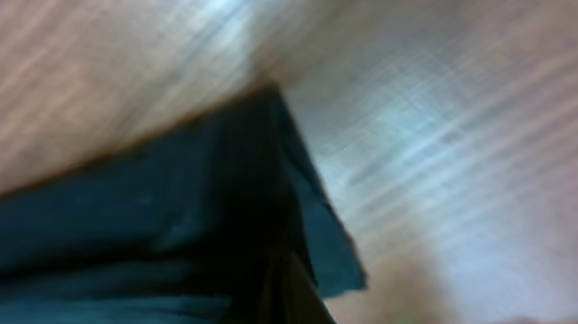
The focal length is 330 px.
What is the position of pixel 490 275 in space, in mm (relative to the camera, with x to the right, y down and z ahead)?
(117, 66, 196)

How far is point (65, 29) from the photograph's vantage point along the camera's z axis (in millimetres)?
127

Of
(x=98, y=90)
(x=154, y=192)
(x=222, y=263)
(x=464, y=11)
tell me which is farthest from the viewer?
(x=222, y=263)

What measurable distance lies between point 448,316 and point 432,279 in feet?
0.13

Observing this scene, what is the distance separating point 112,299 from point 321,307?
189 millimetres

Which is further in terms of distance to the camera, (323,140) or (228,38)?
(323,140)

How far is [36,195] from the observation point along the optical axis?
175mm

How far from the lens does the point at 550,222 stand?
0.17 metres

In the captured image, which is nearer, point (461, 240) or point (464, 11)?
point (464, 11)

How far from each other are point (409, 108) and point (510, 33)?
0.142 feet

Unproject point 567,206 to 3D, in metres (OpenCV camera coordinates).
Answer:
(0.135, 0.022, 0.165)

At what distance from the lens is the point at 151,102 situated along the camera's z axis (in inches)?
5.66

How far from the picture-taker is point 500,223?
17.3 centimetres

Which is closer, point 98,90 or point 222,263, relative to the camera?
point 98,90

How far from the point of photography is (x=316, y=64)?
131 millimetres

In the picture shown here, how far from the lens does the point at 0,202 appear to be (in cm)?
18.1

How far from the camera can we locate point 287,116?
144 mm

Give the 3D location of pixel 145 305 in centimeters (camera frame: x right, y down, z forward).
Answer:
(-9.1, 9.0, 20.5)

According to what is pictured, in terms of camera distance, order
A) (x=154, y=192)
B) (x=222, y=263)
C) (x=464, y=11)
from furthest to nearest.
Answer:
(x=222, y=263) > (x=154, y=192) > (x=464, y=11)

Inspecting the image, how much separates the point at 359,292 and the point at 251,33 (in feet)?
0.55

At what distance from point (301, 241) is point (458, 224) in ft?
0.27

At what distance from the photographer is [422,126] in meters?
0.14

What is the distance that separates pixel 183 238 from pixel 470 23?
17.0cm
